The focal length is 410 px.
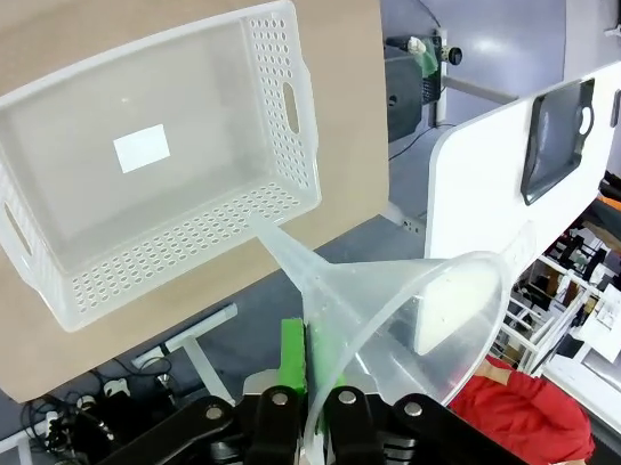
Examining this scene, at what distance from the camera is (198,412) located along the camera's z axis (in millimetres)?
95

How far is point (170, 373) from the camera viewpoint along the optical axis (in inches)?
66.93

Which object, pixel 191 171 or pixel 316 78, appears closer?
pixel 191 171

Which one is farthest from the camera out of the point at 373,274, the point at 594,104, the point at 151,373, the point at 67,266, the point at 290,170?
the point at 151,373

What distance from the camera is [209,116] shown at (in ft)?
1.31

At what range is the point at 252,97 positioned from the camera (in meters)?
0.42

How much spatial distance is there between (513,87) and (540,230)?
1.75 meters

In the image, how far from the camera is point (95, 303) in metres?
0.34

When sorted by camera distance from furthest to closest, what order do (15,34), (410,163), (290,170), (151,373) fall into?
(410,163)
(151,373)
(290,170)
(15,34)

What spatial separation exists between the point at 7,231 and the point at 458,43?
7.260 feet

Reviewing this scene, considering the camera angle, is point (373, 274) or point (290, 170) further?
point (290, 170)

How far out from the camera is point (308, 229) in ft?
1.80

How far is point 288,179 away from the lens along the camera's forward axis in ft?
1.51

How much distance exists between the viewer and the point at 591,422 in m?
3.58

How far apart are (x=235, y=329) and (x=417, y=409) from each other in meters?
1.84

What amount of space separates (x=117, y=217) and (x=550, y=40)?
129.83 inches

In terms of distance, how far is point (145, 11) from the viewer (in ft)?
1.03

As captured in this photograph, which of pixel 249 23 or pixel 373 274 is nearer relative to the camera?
pixel 373 274

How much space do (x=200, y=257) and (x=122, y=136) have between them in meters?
0.14

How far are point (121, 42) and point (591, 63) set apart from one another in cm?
457.3

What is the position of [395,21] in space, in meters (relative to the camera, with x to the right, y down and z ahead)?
(0.386, -0.946, 1.657)

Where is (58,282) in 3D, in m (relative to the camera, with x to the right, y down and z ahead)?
(-0.244, 0.047, 0.347)

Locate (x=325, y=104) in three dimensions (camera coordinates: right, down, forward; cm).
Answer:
(1.9, -15.4, 48.0)
